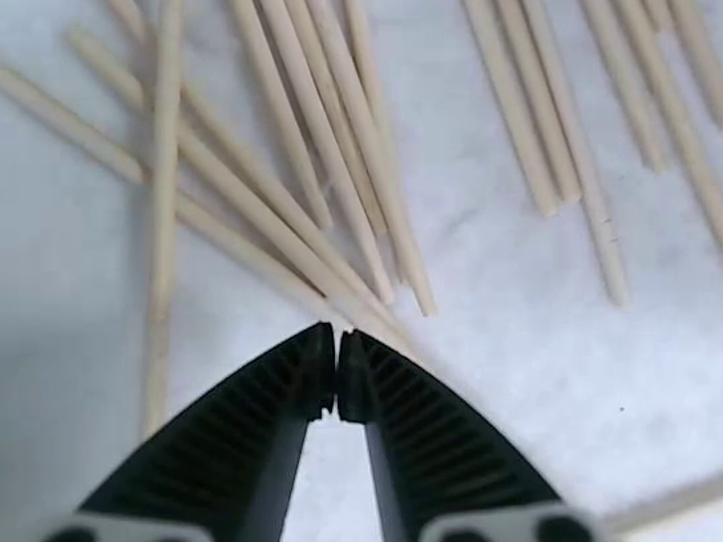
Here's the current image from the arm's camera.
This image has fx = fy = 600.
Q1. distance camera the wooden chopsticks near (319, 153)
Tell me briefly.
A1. Depth: 16.4 centimeters.

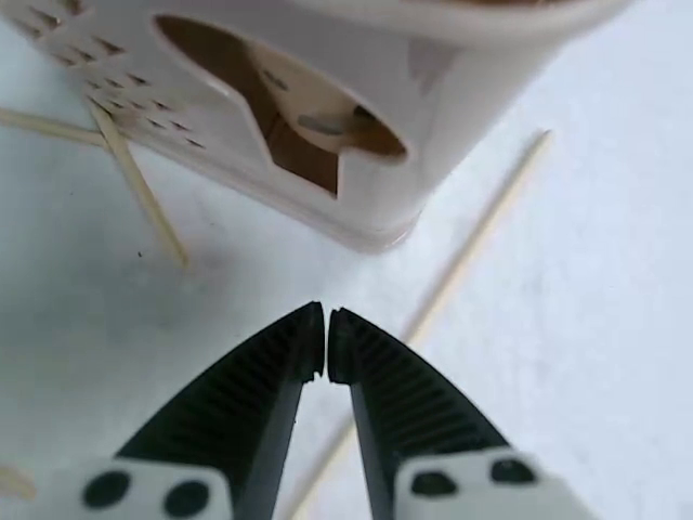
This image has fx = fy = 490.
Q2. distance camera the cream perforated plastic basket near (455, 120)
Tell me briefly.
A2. Depth: 7.1 centimeters.

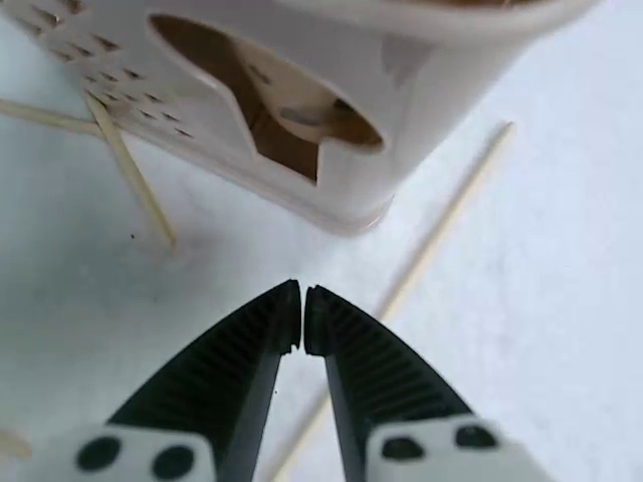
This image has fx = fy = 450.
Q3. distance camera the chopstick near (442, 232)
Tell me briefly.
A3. Depth: 20.6 centimeters.

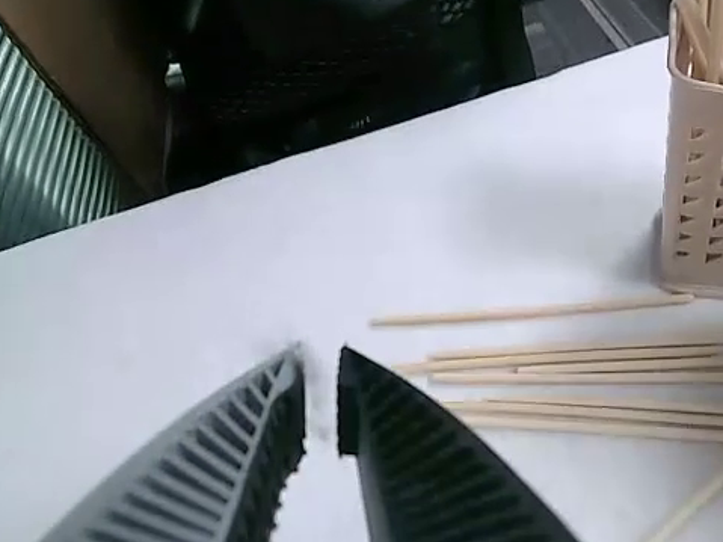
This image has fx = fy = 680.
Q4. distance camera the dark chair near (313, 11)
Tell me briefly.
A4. Depth: 81.1 centimeters.

